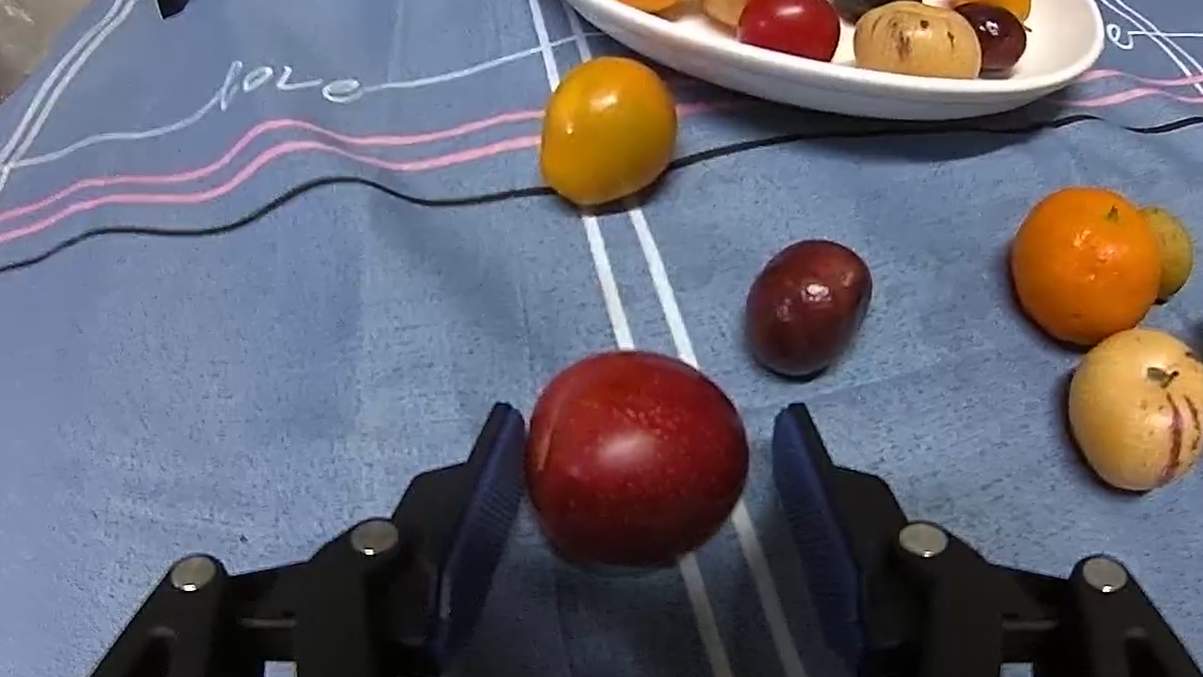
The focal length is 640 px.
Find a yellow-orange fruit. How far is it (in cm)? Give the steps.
Pixel: (608, 131)
Opposite edges: (608, 56), (608, 204)
Apparent span = 204 - 56 = 148 px
Actual span ≈ 4.2 cm
Distance = focal length · actual span / apparent span = 640 · 4.2 / 148 = 18.2 cm
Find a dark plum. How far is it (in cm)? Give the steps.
Pixel: (808, 307)
Opposite edges: (771, 373), (837, 243)
Apparent span = √((837 - 771)² + (373 - 243)²) = 146 px
Actual span ≈ 3.3 cm
Distance = focal length · actual span / apparent span = 640 · 3.3 / 146 = 14.5 cm
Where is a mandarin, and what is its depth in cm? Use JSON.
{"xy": [1085, 265], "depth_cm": 13.1}
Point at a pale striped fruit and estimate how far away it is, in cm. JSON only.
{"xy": [1140, 411], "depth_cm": 10.5}
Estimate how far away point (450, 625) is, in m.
0.067
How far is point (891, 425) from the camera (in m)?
0.138
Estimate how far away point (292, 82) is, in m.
0.221
